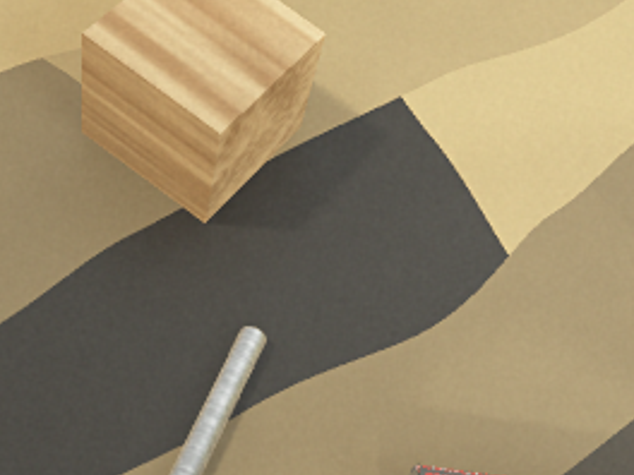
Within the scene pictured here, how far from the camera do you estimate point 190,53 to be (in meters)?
0.189

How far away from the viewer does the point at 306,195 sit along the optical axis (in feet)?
0.691

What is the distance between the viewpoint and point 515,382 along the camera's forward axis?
0.200 m

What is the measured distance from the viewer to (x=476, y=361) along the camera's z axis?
20.0cm

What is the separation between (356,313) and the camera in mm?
201
